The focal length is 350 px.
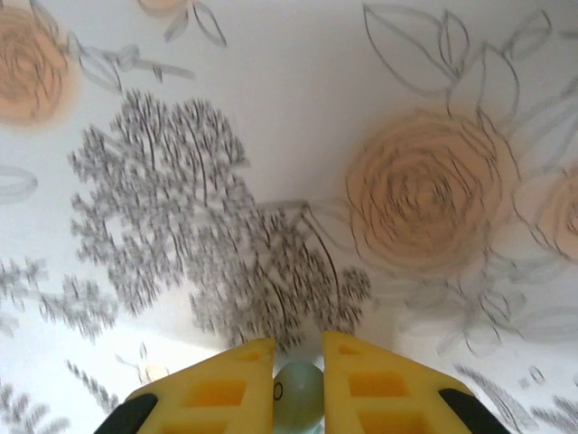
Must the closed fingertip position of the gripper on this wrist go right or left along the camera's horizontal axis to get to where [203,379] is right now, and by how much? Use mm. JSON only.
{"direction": "left", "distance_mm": 19}

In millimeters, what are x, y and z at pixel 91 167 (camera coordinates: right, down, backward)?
(-52, -13, -90)

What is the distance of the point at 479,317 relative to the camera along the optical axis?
9.2cm

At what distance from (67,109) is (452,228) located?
0.100 m

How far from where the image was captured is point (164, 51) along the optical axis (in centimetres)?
8.2

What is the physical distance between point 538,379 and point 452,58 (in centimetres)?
8.7

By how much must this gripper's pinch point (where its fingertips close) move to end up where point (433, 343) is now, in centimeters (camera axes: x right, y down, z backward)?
(3.7, -0.1, -0.1)

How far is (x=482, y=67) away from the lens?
78mm

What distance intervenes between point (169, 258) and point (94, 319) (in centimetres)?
3.1

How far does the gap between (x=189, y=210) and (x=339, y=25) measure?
2.23 inches

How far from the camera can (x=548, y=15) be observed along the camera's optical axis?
0.244 feet

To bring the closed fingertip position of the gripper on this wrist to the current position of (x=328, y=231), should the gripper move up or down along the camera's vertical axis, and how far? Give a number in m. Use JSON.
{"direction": "up", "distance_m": 0.032}

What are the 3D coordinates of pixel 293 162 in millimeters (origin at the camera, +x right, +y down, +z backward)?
(1, -13, -86)

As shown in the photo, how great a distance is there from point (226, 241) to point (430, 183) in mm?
53

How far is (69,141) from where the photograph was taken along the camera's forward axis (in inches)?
3.50

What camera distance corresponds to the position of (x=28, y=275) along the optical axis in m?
0.099

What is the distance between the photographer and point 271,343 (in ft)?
0.278

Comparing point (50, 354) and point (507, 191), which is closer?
point (507, 191)

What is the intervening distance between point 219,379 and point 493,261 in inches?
2.79

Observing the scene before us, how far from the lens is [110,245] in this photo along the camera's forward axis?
3.74 inches

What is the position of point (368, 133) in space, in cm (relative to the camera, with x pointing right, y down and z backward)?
(1.8, -2.0, -8.3)

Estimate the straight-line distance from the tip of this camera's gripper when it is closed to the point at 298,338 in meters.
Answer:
0.005

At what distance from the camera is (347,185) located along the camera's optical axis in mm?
86

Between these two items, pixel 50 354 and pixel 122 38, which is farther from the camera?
pixel 50 354
